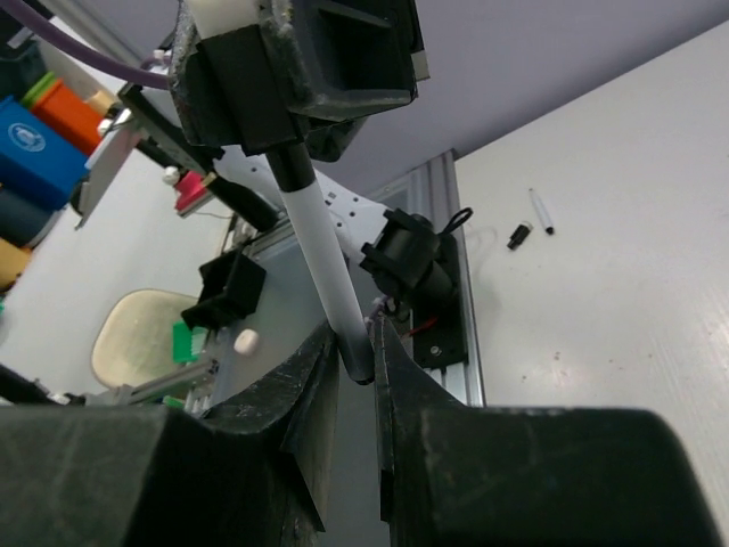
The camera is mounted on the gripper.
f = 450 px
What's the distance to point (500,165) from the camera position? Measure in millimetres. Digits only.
675
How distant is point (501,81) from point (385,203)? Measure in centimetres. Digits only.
27.0
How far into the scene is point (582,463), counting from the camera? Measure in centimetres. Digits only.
3.2
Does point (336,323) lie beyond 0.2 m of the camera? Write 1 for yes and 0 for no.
0
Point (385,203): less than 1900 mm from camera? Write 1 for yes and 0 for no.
1
